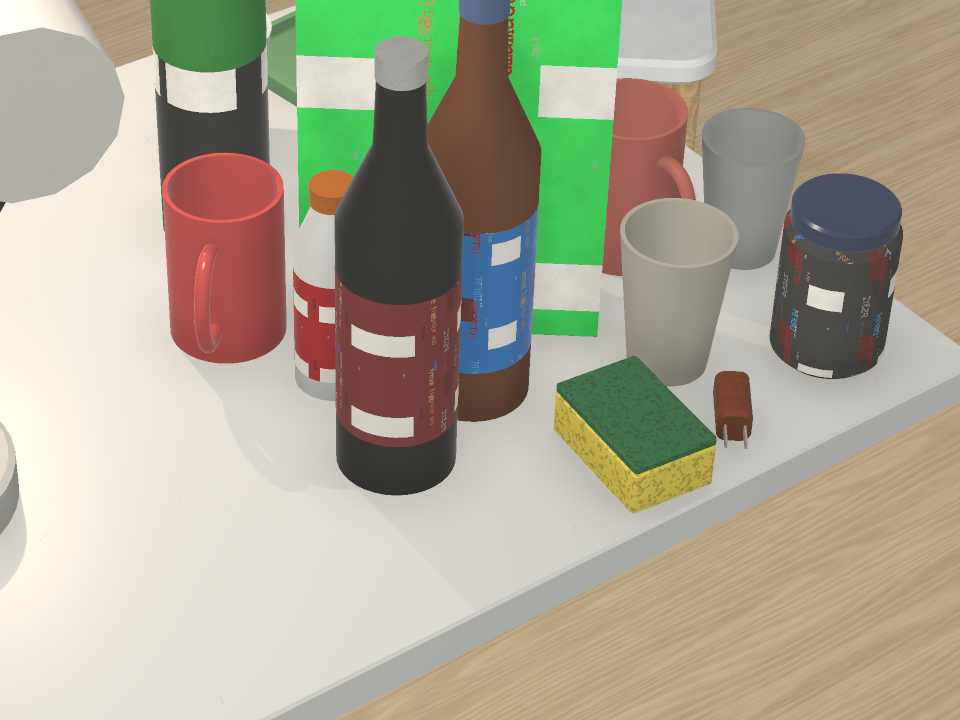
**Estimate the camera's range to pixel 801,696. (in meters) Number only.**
2.72

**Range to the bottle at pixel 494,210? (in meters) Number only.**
1.56

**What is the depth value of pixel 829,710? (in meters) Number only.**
2.71

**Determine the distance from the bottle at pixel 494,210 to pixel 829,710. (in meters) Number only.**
1.28

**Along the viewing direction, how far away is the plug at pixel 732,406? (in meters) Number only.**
1.65

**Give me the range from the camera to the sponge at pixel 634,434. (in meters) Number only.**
1.60

